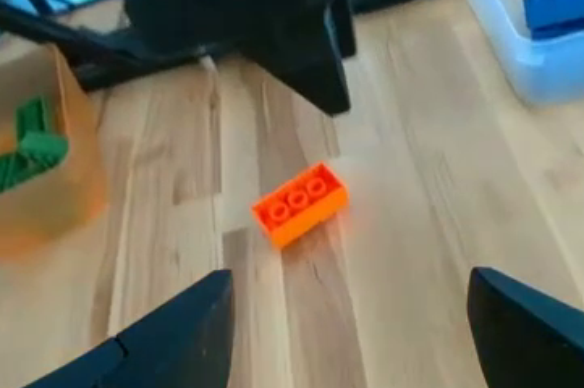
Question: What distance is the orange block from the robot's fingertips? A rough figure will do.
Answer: 263 mm

